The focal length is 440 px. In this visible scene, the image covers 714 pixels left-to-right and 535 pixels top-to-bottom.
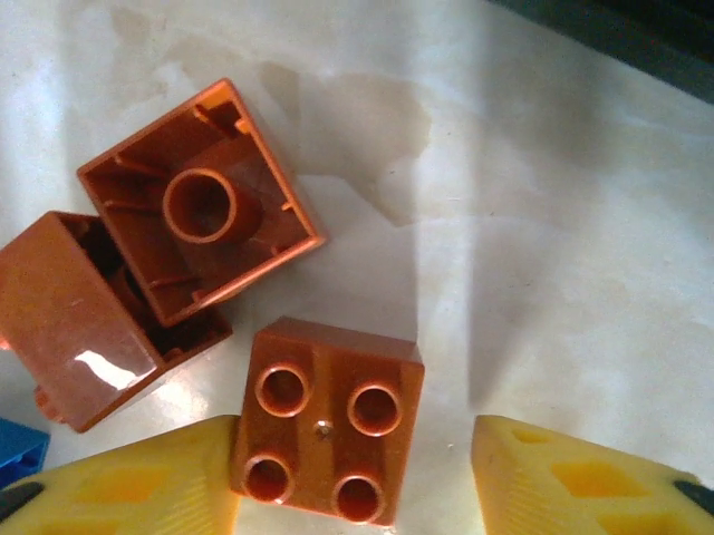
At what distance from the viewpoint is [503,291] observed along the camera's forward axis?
0.10m

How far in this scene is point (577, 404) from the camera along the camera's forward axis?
95mm

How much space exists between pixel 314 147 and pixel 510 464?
0.239 feet

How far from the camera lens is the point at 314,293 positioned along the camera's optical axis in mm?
98

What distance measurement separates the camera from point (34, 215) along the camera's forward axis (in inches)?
3.97

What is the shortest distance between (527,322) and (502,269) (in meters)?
0.01

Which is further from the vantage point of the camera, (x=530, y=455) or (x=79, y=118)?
(x=79, y=118)

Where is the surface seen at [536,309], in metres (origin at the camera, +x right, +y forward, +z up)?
(0.039, 0.095, -0.008)

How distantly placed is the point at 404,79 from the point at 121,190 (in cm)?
6.2

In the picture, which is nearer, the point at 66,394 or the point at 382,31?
the point at 66,394

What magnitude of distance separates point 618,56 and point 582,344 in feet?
0.20

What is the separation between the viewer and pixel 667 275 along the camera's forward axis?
0.09 meters

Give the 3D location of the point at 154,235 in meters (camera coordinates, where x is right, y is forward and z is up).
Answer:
(-0.040, 0.085, 0.007)

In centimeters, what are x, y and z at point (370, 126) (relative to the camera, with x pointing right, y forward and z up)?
(0.3, 9.5, 3.2)

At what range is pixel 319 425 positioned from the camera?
0.08m

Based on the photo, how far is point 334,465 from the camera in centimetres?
7.7

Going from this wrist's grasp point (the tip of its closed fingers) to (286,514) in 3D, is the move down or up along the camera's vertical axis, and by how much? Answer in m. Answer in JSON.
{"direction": "down", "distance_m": 0.021}

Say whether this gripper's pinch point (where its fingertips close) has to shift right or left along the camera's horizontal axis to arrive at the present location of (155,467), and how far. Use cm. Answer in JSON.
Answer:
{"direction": "left", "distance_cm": 3.3}

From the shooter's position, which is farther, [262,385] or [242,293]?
[242,293]

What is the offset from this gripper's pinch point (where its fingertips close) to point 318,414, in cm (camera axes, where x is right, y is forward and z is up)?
(-0.7, -1.6, 1.0)

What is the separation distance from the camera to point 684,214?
92 mm

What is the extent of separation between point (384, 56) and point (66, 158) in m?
0.08

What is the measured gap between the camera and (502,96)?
0.09 metres

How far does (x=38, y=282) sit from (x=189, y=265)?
0.03 meters

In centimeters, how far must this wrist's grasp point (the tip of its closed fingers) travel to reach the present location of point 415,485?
1.9
